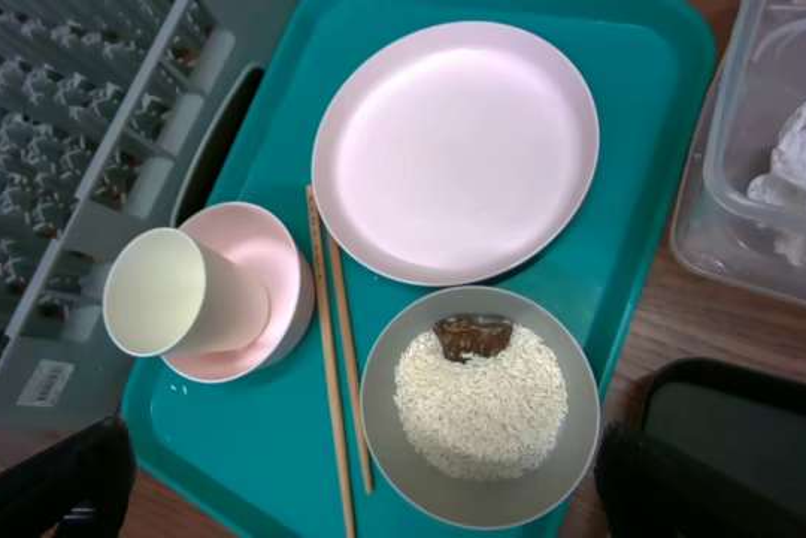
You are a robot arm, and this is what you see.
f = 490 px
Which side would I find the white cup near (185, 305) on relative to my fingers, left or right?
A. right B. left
B
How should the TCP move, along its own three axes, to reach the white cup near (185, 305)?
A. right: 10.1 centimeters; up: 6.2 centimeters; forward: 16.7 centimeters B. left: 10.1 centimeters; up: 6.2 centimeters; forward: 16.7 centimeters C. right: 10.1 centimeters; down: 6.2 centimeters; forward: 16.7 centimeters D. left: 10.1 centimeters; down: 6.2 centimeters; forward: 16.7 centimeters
D
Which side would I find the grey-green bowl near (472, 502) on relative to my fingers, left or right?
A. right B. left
A
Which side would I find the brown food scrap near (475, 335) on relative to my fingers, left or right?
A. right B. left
A
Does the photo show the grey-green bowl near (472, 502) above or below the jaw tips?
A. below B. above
A
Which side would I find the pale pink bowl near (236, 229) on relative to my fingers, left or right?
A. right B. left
B
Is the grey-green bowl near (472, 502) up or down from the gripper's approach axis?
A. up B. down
B
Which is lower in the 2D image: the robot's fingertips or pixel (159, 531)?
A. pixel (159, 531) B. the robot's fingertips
A
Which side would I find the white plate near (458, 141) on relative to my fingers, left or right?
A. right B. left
A
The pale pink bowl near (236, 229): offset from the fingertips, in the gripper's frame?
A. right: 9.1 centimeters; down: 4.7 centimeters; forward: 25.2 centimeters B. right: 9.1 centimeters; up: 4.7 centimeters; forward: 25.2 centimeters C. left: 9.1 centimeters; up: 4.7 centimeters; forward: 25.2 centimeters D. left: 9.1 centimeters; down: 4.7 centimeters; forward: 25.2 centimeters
D
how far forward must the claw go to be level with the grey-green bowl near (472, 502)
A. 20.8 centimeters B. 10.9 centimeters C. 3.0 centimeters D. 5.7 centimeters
B
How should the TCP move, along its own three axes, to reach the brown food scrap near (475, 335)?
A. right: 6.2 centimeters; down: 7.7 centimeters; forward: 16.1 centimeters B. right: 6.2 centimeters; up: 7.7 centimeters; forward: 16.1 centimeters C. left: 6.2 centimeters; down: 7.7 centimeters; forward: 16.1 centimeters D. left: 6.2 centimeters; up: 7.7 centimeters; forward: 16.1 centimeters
A
